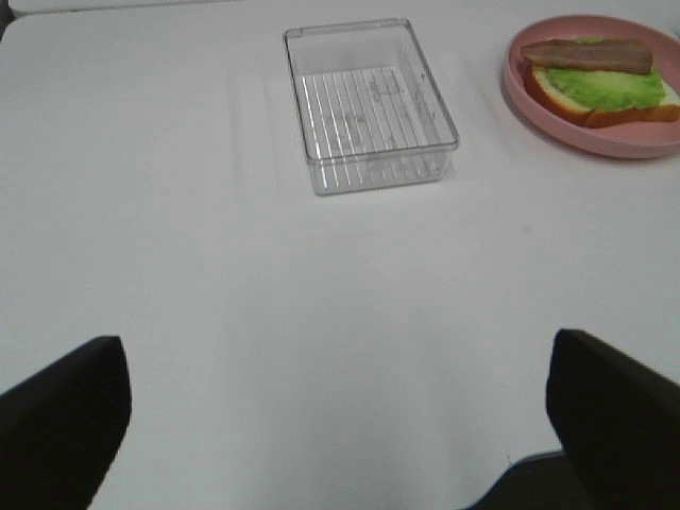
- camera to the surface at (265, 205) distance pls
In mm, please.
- Somewhere near 458 mm.
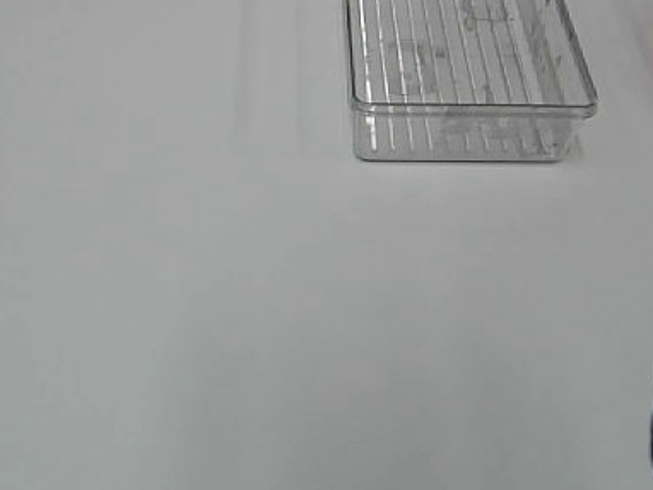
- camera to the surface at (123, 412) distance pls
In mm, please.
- Somewhere near 378 mm.
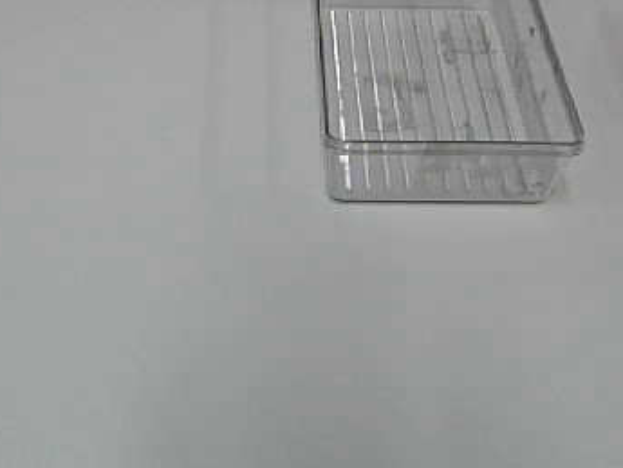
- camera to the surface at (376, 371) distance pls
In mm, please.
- Somewhere near 410 mm.
